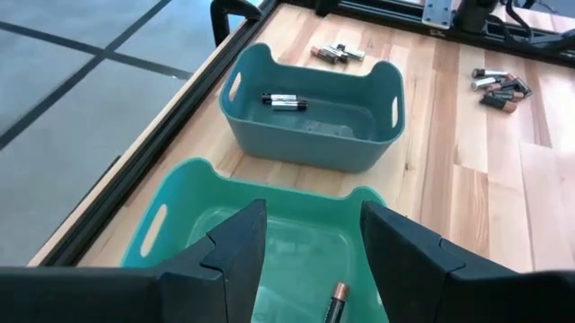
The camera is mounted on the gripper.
how far is the copper-topped battery at (333, 302) in front of gripper along the direction its pointing
(Unit: cm) Roughly is fine.
12 cm more.
In the wrist camera, up or down from the end effector centerline, how far is the copper-topped battery at (333, 302) in cm? Roughly is fine.
16 cm down in the tool frame.
Looking at the image, how far left or right of the fingertips is the copper-topped battery at (333, 302) in cm? Roughly is fine.
Looks like 3 cm right.
